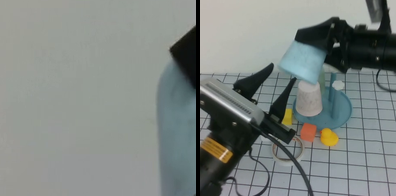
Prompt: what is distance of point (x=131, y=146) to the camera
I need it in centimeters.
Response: 44.2 cm

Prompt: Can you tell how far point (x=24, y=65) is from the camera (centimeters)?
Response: 40.5 cm

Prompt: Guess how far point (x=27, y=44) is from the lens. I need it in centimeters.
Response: 40.3 cm

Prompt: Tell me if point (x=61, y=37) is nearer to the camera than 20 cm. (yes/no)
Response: no

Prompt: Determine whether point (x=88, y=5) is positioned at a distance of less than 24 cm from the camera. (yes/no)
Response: no

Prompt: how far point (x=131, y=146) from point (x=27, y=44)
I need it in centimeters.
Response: 12.2 cm

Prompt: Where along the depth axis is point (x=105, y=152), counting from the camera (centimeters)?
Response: 43.9 cm

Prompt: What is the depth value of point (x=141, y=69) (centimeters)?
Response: 43.0 cm

